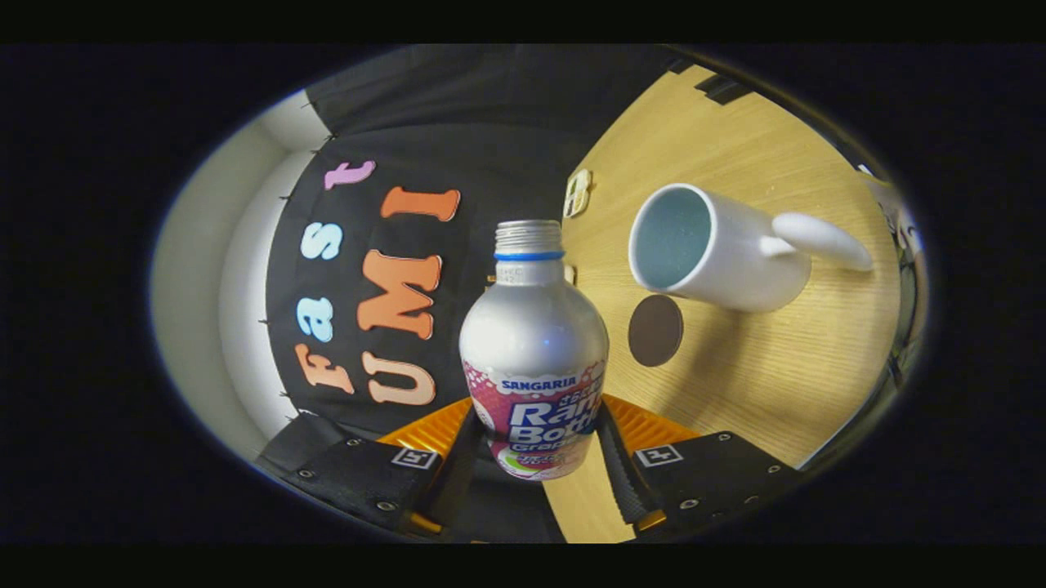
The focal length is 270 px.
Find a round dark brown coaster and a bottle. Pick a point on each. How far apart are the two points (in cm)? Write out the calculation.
Round dark brown coaster: pixel (655, 327), depth ~ 22.6 cm
Bottle: pixel (532, 344), depth ~ 8.7 cm
Offset across the image ~ 11.6 cm
Depth offset = 22.6 - 8.7 = 13.9 cm
Total distance = sqrt(offset across the image**2 + depth offset**2) = sqrt(11.6**2 + 13.9**2) = 18.1 cm
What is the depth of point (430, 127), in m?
0.620
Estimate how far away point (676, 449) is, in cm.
6.6
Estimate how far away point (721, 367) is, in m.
0.141
